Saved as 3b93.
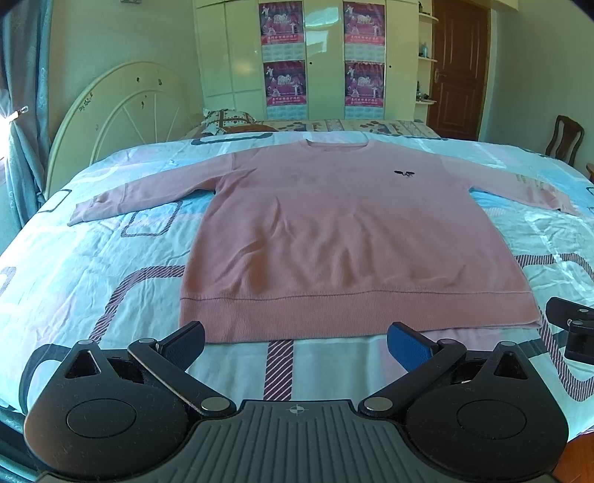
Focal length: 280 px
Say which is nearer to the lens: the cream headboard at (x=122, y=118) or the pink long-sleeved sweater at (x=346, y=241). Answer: pink long-sleeved sweater
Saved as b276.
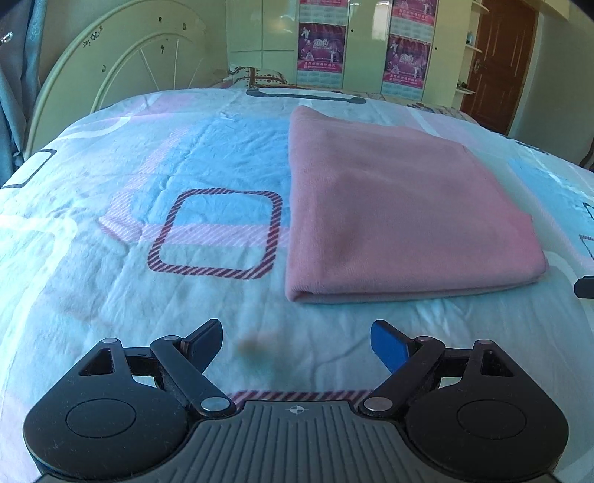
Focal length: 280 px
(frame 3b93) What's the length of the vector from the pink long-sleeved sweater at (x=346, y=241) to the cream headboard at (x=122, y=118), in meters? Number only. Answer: 1.34
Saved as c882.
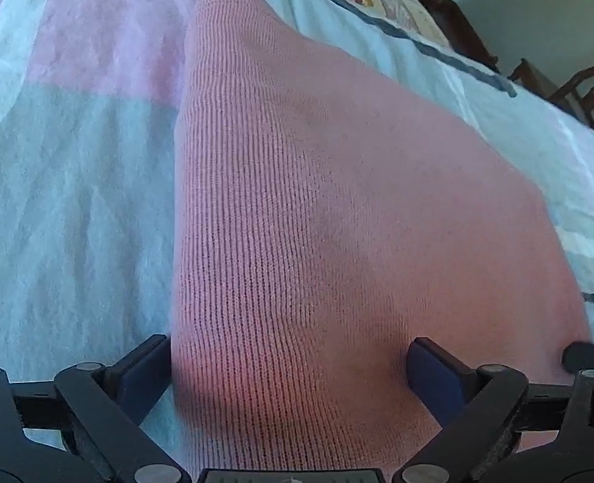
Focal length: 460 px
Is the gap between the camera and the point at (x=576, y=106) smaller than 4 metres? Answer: yep
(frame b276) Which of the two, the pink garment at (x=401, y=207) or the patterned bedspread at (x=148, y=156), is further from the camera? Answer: patterned bedspread
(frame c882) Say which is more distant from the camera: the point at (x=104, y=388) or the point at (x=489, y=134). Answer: point at (x=489, y=134)
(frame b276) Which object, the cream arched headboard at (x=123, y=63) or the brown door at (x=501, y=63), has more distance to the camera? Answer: brown door
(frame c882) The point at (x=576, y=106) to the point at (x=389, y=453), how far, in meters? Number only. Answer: 2.63
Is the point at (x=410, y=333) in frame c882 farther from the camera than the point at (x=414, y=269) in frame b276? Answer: nope
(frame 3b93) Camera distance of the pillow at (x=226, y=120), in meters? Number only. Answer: 1.63
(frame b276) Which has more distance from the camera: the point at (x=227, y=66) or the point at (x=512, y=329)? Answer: point at (x=227, y=66)
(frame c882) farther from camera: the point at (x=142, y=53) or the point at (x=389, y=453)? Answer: point at (x=142, y=53)
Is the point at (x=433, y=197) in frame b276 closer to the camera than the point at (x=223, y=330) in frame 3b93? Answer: yep
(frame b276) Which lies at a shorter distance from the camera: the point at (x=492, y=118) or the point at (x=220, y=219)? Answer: point at (x=220, y=219)
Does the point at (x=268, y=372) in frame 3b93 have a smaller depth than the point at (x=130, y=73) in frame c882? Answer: nope
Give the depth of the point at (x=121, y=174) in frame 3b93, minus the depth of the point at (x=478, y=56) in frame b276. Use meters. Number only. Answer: -1.28
